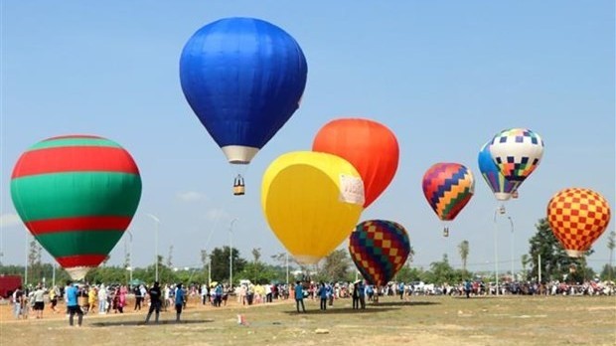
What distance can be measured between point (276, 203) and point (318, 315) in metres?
5.07

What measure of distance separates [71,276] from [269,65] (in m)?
10.6

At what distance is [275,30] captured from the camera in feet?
116

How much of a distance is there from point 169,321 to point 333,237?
6.75m

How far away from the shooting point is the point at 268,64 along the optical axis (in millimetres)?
33781

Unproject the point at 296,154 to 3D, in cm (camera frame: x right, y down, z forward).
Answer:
(-43, -68, 3400)

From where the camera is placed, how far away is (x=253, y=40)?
3403 cm

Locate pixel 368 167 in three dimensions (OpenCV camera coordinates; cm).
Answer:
(280, -25, 4259)

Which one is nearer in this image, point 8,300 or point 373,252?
point 373,252

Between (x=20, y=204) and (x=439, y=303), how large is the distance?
2650cm

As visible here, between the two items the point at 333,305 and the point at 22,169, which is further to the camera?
the point at 333,305

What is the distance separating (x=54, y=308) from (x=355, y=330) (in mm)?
25309

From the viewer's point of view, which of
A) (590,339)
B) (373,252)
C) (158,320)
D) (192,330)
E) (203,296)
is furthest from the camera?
(203,296)

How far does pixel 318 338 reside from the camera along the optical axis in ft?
76.3

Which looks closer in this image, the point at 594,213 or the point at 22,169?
the point at 22,169

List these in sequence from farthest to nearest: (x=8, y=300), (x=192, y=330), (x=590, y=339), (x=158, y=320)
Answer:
(x=8, y=300) > (x=158, y=320) > (x=192, y=330) > (x=590, y=339)

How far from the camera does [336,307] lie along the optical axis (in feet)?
145

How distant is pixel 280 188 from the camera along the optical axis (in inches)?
1315

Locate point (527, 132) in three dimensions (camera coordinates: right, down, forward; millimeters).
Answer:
(13778, -2531, 57438)

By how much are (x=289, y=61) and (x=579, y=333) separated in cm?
1524

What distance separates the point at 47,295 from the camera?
5316 centimetres

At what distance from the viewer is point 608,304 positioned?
4606 cm

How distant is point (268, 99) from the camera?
3388cm
